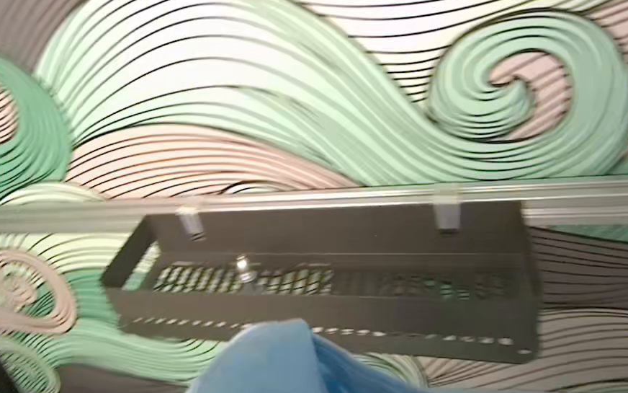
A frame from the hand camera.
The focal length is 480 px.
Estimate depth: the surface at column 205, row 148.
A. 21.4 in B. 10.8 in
A.
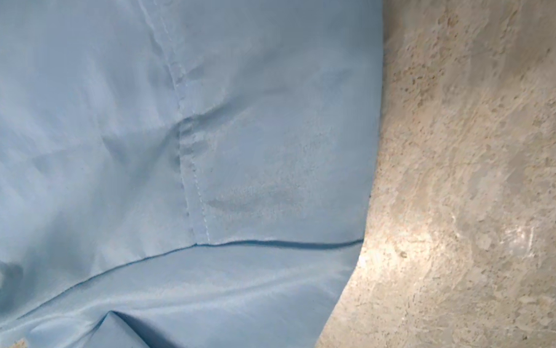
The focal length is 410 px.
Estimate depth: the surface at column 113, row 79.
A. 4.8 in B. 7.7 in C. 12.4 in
B.
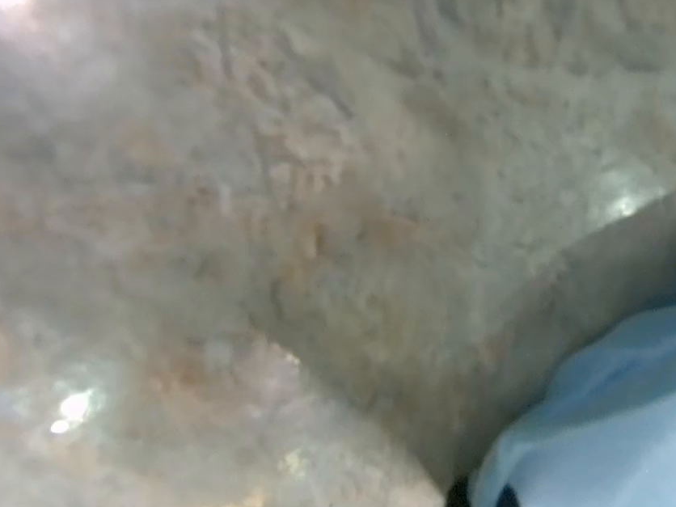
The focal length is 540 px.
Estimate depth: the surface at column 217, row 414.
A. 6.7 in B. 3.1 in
B.
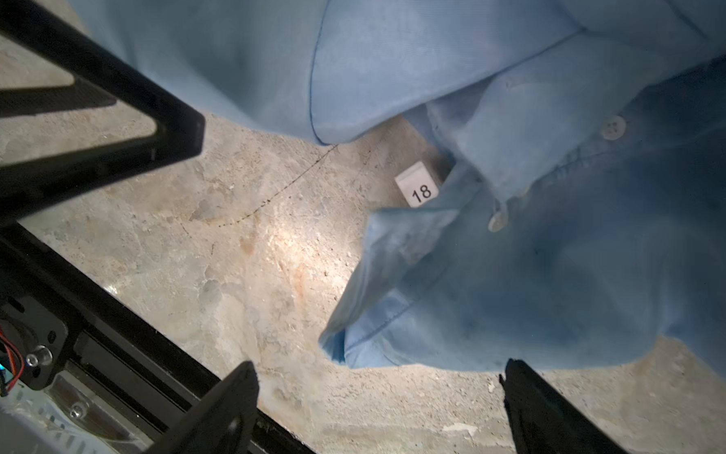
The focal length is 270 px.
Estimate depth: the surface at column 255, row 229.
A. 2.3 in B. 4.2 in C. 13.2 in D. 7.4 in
D.
